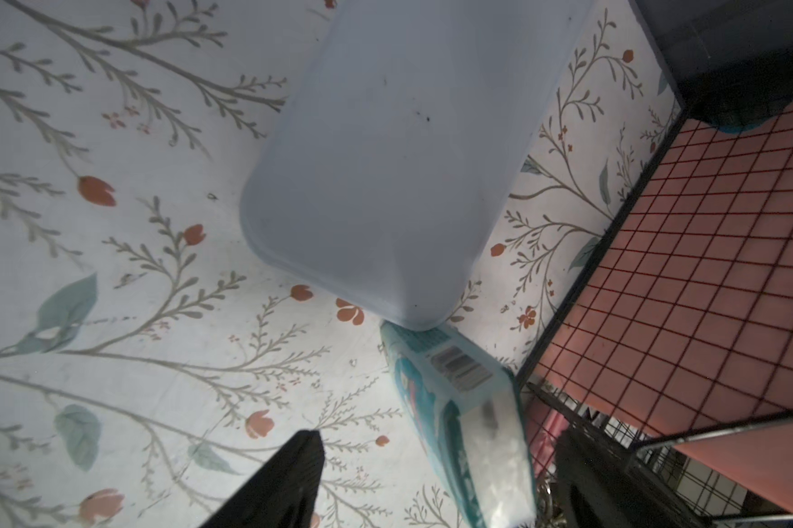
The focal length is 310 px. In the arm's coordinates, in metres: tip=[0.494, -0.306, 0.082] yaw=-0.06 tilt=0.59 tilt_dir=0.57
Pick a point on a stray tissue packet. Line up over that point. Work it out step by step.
Stray tissue packet: at (454, 405)
Going straight down, the gripper lands at: (433, 444)
Error right in the image ≈ 0.002 m
Error up in the image ≈ 0.016 m
Image right, in the arm's axes = (cos(yaw), sin(yaw)) = (cos(-0.06), sin(-0.06)) = (0.998, -0.060)
Image up, in the arm's axes = (-sin(yaw), cos(yaw)) = (0.060, 0.998)
Move = error right × image right + error up × image up = 0.002 × (0.998, -0.060) + 0.016 × (0.060, 0.998) = (0.003, 0.016) m
Target = tip + move = (0.494, -0.306) + (0.003, 0.016) = (0.497, -0.290) m
Distance to move = √(0.003² + 0.016²) = 0.016 m
Already lined up (within 0.02 m)? 0.016 < 0.02, so yes
